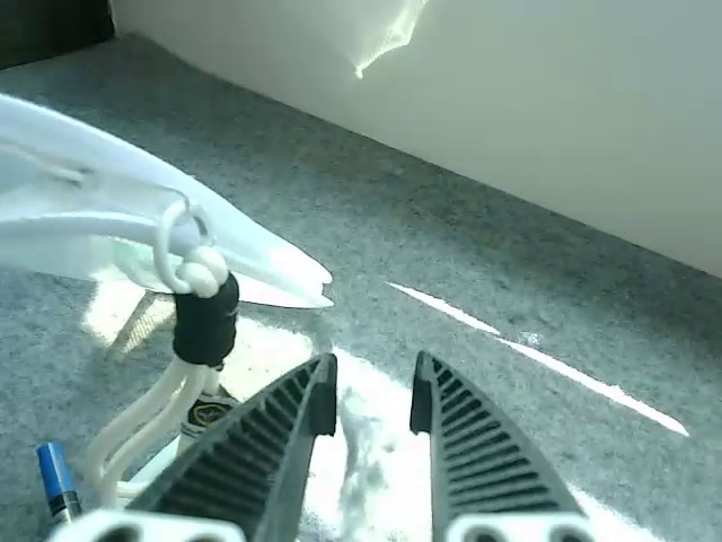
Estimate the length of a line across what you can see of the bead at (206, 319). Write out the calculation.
Real size ≈ 1.5 cm
Edges: (177, 319), (236, 320)
Size in pixels = √((236 − 177)² + (320 − 319)²) = 59 px
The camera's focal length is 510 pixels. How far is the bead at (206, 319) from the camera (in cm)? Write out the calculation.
Distance = focal length × real size / size in pixels = 510 × 1.5 / 59 = 13.0 cm
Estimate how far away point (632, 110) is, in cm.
36.0
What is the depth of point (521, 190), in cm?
44.1
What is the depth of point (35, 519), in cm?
21.9
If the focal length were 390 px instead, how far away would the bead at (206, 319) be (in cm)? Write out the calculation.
Distance = focal length × real size / size in pixels = 390 × 1.5 / 59 = 9.9 cm
